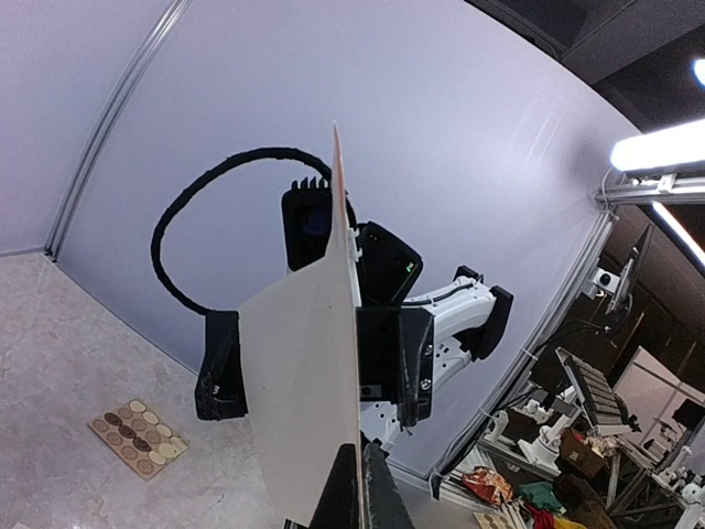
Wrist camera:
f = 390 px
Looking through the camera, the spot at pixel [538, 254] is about 0.720 m away.
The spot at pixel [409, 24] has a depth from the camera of 0.679 m.
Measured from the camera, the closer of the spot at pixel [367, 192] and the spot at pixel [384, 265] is the spot at pixel [384, 265].
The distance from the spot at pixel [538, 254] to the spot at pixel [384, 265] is 0.523 m.
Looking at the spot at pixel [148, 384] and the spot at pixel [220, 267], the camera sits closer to the spot at pixel [148, 384].
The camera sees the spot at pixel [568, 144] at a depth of 0.694 m.
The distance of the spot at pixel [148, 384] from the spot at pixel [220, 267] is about 0.271 m.
